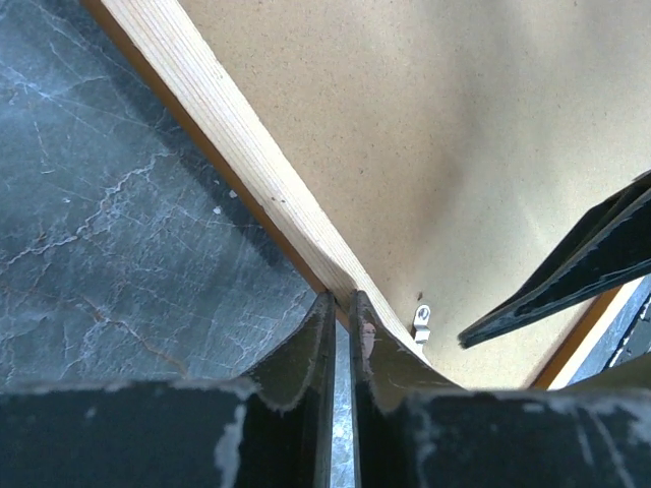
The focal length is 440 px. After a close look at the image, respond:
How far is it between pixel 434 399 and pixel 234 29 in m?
0.117

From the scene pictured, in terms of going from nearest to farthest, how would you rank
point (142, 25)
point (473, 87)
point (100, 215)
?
point (142, 25)
point (100, 215)
point (473, 87)

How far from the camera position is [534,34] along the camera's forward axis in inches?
7.00

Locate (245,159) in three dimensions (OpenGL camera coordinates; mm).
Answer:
(-21, 23, -120)

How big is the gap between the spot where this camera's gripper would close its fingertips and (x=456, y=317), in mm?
70

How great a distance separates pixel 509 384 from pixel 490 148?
127 mm

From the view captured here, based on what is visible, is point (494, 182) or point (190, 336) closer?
point (190, 336)

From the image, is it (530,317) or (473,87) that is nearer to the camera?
(530,317)

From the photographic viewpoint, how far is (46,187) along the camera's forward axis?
11.6 centimetres

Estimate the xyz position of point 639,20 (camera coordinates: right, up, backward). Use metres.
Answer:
(0.159, 0.114, -0.214)

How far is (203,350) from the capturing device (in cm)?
14.9

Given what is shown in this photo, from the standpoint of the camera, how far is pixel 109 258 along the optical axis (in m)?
0.127

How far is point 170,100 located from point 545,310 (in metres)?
0.125

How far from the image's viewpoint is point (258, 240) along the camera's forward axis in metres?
0.149

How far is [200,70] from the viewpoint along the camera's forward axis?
0.362ft

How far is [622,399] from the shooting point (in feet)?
0.106

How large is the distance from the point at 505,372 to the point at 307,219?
0.153 meters

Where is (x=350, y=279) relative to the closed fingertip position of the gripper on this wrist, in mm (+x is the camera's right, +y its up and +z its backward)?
(3, 7, 3)

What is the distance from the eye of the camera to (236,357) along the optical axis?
155 millimetres

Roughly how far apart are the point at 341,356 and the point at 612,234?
0.337ft

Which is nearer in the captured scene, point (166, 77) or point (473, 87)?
point (166, 77)

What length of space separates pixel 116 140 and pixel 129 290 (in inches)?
1.69

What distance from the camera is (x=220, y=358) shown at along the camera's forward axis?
5.99 inches

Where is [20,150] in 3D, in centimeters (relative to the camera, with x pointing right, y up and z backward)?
(-7.5, 2.3, -11.2)

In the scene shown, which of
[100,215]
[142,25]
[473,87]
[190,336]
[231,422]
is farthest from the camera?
[473,87]

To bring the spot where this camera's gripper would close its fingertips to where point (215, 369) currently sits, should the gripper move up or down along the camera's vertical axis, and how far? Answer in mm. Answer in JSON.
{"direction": "down", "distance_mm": 24}

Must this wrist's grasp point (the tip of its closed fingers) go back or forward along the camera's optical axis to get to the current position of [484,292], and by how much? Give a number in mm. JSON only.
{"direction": "forward", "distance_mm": 49}
